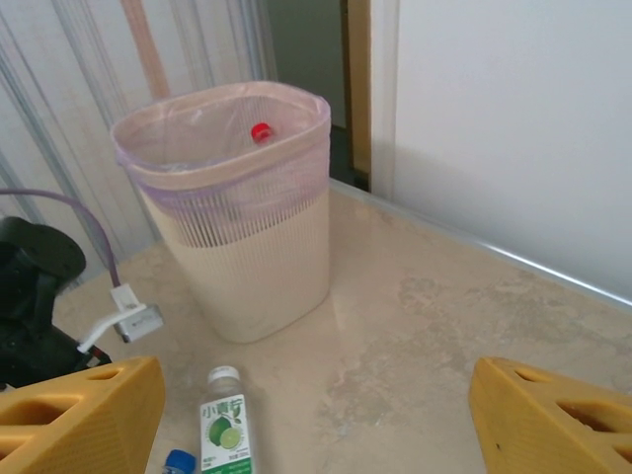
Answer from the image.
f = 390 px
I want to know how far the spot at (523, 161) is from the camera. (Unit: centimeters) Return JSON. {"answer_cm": 65.3}
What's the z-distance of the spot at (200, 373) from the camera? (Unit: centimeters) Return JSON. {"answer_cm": 54.6}
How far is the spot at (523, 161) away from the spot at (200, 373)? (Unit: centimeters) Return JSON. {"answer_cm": 61.5}
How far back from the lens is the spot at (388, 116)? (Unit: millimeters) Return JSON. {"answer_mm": 817}
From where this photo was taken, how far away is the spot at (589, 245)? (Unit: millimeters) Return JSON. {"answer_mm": 641}
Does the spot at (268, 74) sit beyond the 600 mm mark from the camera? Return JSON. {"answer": true}
